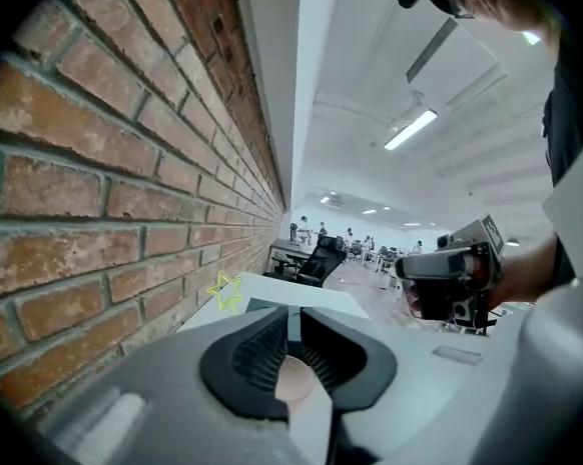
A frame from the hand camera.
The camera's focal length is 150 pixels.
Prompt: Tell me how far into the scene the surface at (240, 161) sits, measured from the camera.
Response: Around 18.6 in.

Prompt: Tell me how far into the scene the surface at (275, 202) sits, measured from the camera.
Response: Around 63.8 in.

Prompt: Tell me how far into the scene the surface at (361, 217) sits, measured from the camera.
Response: Around 183.0 in.

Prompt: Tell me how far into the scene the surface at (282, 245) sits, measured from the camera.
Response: Around 88.6 in.

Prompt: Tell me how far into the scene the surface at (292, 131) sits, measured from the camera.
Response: Around 21.9 in.

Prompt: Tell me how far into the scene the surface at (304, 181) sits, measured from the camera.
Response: Around 128.5 in.

